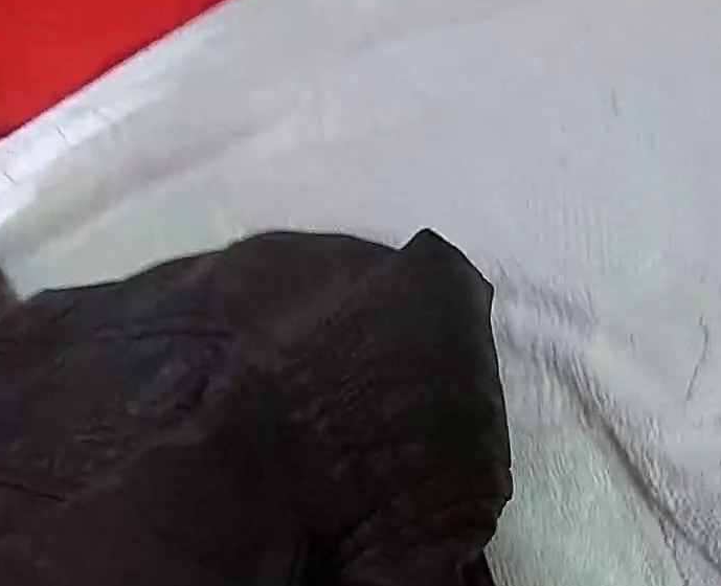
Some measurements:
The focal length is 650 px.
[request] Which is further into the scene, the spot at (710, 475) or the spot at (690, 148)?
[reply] The spot at (690, 148)
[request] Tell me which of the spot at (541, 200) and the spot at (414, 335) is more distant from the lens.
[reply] The spot at (541, 200)
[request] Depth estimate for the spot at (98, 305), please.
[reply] 23.4 cm
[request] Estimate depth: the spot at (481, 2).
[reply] 32.6 cm
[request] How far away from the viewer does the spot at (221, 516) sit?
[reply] 13.9 cm
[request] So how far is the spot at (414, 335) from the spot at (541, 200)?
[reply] 8.9 cm
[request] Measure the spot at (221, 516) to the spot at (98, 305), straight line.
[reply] 12.6 cm
